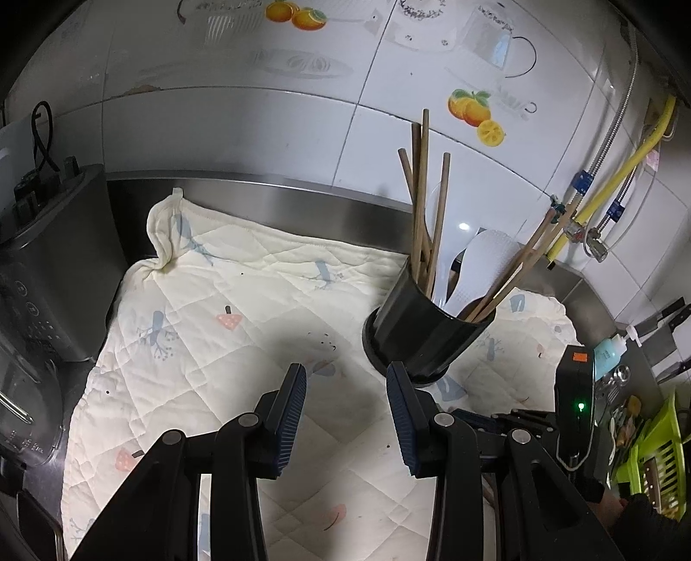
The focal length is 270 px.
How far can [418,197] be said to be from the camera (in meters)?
0.185

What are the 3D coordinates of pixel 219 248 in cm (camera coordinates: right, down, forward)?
(-15.7, -6.4, 30.1)

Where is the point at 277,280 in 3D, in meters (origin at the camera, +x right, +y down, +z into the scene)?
(-0.086, -0.024, 0.325)

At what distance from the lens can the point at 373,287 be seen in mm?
367

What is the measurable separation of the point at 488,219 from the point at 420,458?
0.401 meters

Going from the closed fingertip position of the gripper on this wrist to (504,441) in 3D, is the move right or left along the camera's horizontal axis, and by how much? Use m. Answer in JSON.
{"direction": "right", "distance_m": 0.053}

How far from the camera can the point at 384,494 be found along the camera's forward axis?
0.617 feet

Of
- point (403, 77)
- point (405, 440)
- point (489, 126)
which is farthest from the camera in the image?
point (489, 126)

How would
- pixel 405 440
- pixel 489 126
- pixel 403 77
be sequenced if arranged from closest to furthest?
pixel 405 440 → pixel 403 77 → pixel 489 126

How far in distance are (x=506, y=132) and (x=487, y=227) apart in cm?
16.1

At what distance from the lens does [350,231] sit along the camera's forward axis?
32.8 centimetres

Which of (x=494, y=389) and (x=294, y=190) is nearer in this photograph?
(x=294, y=190)

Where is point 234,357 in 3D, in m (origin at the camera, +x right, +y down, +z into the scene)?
(-0.109, 0.056, 0.240)

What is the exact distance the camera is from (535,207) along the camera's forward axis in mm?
349

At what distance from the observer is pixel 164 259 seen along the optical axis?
26.0 cm

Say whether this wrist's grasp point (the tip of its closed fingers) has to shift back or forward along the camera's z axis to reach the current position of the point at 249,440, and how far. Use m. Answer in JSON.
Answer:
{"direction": "back", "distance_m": 0.060}

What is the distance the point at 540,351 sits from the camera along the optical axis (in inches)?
15.05

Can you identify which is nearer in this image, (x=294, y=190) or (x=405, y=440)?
(x=405, y=440)

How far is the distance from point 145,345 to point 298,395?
8.35 inches

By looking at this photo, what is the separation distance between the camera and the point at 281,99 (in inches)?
8.65

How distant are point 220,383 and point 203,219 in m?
0.190

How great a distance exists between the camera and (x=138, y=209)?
244mm

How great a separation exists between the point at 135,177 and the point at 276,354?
0.277 metres

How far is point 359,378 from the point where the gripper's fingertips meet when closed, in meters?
0.145

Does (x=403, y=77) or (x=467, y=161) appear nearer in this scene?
(x=403, y=77)

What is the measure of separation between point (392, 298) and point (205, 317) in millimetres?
197

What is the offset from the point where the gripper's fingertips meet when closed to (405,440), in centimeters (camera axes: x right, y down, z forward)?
(2.1, 1.4, -4.9)
